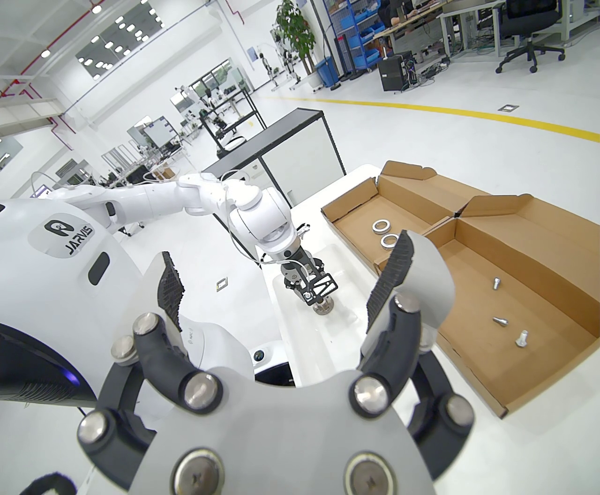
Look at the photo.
> Can you tell if the surface at (504, 49) is closer to the camera than the surface at (176, 148)?
1. No
2. Yes
2.
> Estimate the distance that separates the surface at (67, 107) and the surface at (289, 182).
1. 7.22 metres
2. 12.02 metres
3. 19.99 metres
1.
> For this image, is the camera closer to the surface at (289, 182) or not, when compared with the surface at (67, 107)?
1. No
2. Yes
2.
> Quick check: how far is the surface at (329, 214) from the surface at (176, 148)?
1. 0.51 metres
2. 1.09 metres
3. 5.00 metres
4. 2.34 metres
3.
